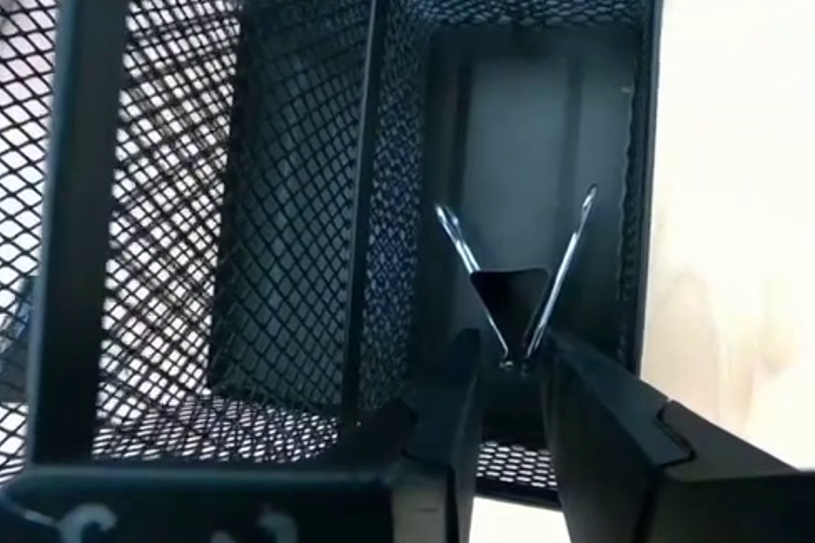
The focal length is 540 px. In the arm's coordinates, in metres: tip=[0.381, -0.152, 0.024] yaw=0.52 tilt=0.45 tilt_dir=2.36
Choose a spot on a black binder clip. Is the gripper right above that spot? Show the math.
Black binder clip: pixel (510, 296)
Spot straight below the gripper: (501, 346)
Error right in the image ≈ 0.002 m
Error up in the image ≈ 0.012 m
Image right, in the arm's axes = (cos(yaw), sin(yaw)) = (cos(0.52), sin(0.52)) = (0.868, 0.497)
Image up, in the arm's axes = (-sin(yaw), cos(yaw)) = (-0.497, 0.868)
Move = error right · image right + error up · image up = 0.002 · (0.868, 0.497) + 0.012 · (-0.497, 0.868) = (-0.004, 0.011) m
New position = tip + move = (0.381, -0.152) + (-0.004, 0.011) = (0.377, -0.141) m
Length of the move = √((-0.004)² + 0.011²) = 0.012 m
Lined up (within 0.02 m)? 0.012 < 0.02, so yes
